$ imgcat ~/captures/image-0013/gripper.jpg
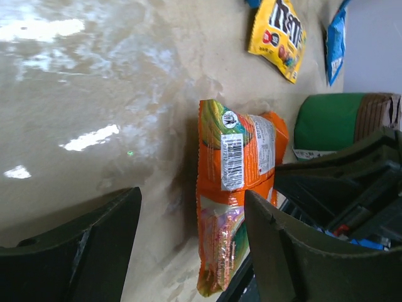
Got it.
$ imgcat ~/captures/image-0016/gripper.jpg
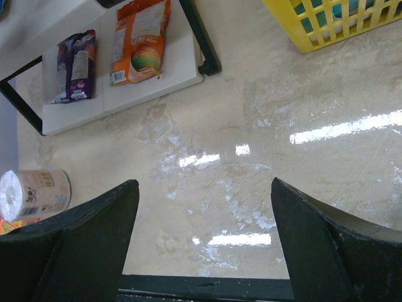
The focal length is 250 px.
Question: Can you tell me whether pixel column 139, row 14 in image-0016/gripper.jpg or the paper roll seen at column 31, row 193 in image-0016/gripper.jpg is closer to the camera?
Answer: pixel column 139, row 14 in image-0016/gripper.jpg

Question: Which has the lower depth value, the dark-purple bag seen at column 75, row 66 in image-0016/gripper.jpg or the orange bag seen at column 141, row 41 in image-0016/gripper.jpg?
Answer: the orange bag

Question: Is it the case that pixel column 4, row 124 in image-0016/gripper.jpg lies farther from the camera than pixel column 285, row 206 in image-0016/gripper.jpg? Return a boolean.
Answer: true

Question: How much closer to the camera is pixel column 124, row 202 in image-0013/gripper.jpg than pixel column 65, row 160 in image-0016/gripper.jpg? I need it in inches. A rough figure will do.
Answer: 19 inches

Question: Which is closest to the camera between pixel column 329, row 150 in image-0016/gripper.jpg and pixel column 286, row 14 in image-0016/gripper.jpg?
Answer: pixel column 286, row 14 in image-0016/gripper.jpg

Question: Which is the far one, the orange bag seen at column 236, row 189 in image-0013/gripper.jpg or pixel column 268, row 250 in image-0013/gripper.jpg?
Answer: the orange bag seen at column 236, row 189 in image-0013/gripper.jpg

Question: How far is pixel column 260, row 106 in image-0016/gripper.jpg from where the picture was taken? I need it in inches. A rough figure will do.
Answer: 15 inches

